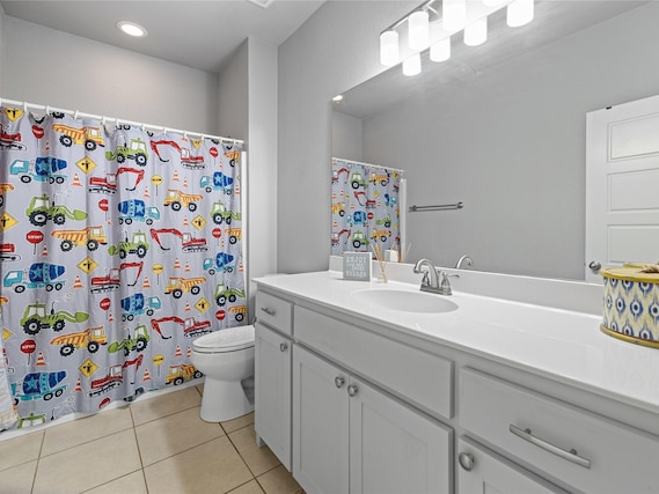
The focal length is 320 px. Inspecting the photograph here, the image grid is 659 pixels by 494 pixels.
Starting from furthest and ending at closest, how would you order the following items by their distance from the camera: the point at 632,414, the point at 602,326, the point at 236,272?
the point at 236,272
the point at 602,326
the point at 632,414

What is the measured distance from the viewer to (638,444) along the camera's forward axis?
1.53 ft

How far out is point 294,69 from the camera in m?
2.31

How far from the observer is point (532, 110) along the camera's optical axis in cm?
108

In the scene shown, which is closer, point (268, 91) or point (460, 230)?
point (460, 230)

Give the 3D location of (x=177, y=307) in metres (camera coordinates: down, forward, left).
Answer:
(0.41, 2.25, 1.03)

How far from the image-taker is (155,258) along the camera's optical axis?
2.18 meters

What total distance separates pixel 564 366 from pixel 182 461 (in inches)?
67.9

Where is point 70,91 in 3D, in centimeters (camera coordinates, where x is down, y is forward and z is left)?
(-114, 244, 189)

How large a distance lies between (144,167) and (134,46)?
1.18 metres

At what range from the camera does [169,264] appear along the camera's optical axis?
2.23 meters

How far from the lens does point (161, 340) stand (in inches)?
86.9

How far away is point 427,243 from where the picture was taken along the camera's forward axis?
4.73ft

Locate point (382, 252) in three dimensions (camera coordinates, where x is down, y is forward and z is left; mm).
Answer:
(30, 1665, -282)

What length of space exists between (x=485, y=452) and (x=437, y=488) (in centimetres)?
19

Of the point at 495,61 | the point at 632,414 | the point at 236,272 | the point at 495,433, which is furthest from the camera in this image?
the point at 236,272

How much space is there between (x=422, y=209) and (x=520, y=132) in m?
0.50

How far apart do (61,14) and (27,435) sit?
8.51 ft

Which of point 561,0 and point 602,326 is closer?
point 602,326

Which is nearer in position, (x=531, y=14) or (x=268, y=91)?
(x=531, y=14)

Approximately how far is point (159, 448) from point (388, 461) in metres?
1.36

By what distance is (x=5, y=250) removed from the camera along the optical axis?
1749 mm

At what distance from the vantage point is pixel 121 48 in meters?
2.60
